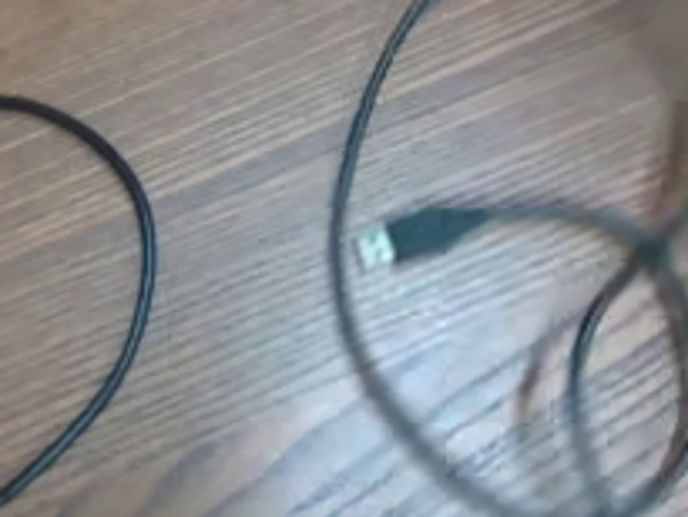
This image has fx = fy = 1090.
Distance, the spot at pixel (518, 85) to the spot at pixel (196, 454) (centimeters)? About 18.8 centimeters apart.
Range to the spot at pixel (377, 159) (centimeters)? I'd estimate 42.3 centimeters.
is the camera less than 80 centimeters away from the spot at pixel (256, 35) Yes.
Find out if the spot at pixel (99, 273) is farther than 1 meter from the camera No.
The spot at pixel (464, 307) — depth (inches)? Roughly 16.1 inches from the viewpoint.
